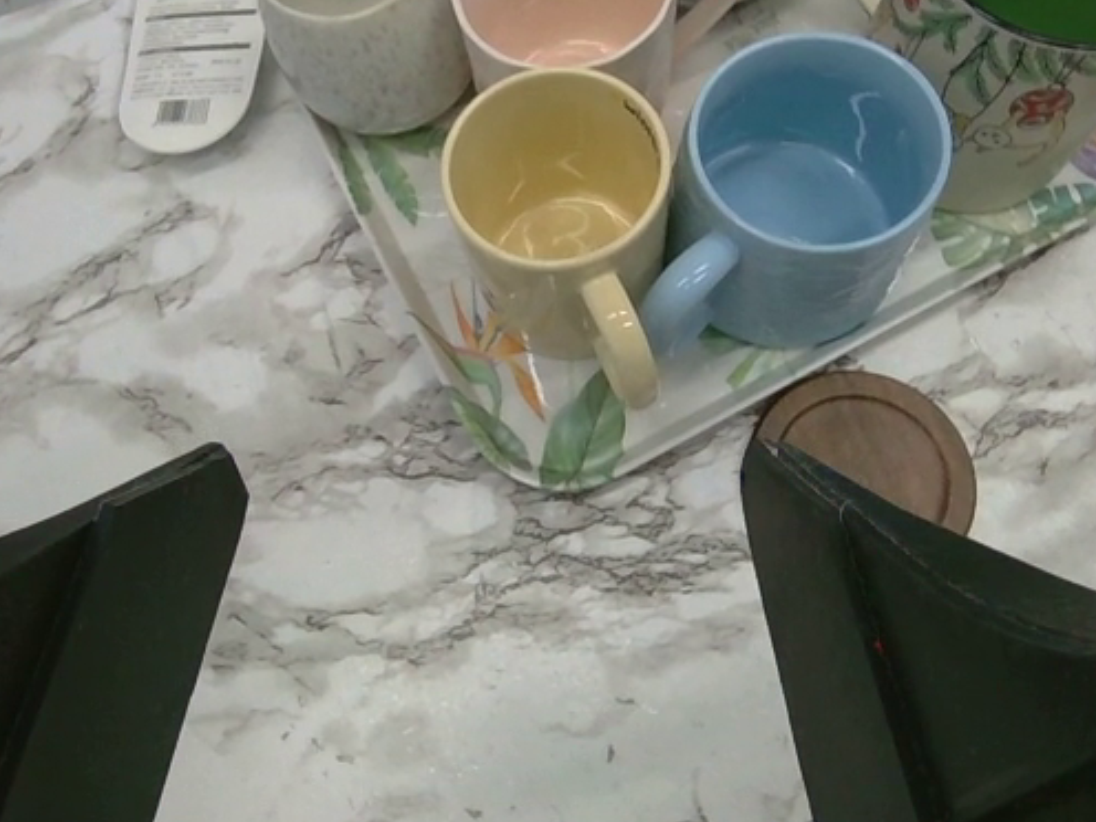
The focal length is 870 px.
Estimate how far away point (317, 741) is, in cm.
33.7
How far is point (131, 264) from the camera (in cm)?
41.9
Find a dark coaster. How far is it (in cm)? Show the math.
Pixel: (880, 431)
Edge pixels: (791, 390), (975, 482)
Size in pixels = sqrt((975 - 791)**2 + (482 - 390)**2) = 206 px
Real size ~ 7.9 cm
Distance from the camera = focal length * real size / size in pixels = 870 * 7.9 / 206 = 33.4 cm
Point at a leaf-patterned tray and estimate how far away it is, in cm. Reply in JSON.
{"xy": [546, 418], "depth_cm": 37.1}
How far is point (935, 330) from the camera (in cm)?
37.1
